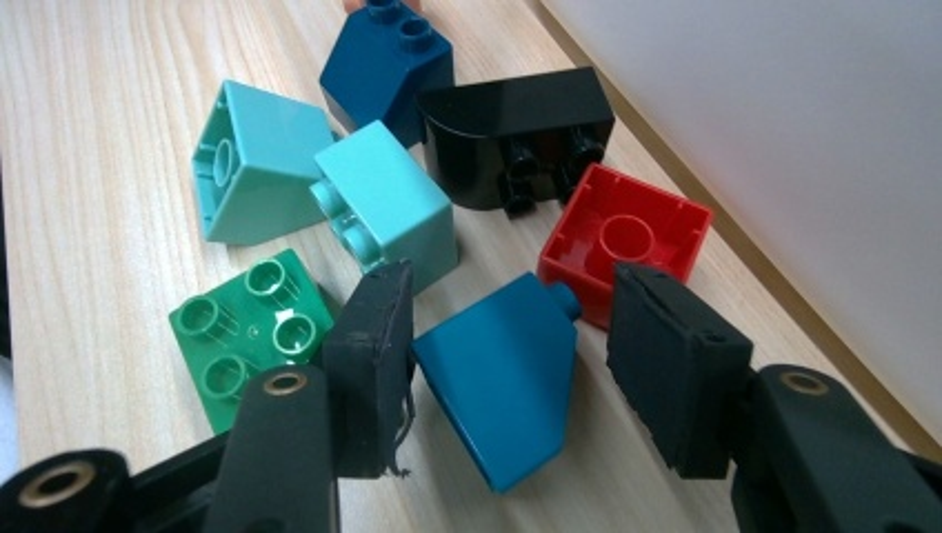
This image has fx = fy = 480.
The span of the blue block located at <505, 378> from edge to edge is 27mm.
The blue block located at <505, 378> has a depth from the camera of 89mm.
